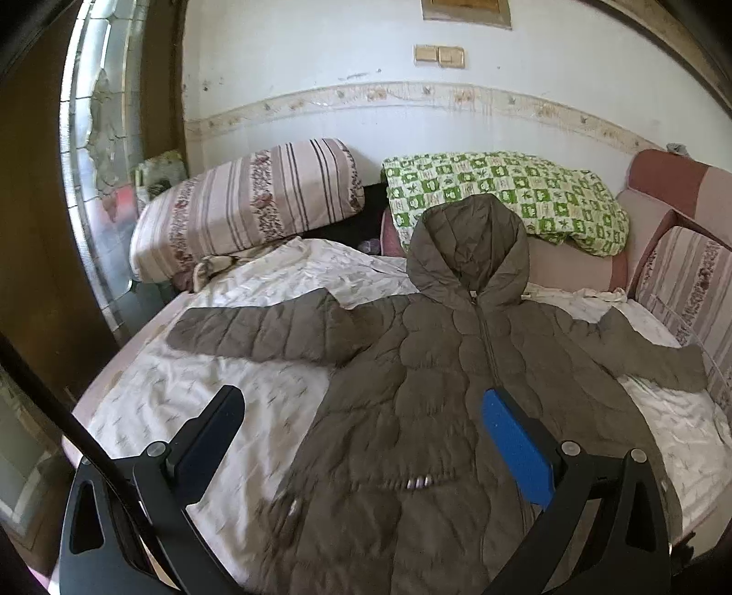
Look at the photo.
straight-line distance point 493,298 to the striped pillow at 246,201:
26.4in
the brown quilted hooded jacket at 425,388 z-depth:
14.6in
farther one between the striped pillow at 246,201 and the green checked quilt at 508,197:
The striped pillow
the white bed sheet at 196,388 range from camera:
15.4in
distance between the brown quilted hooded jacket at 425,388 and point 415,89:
36.7in
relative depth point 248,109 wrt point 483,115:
4.9in
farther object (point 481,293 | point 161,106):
Point 161,106
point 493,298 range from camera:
22.4in
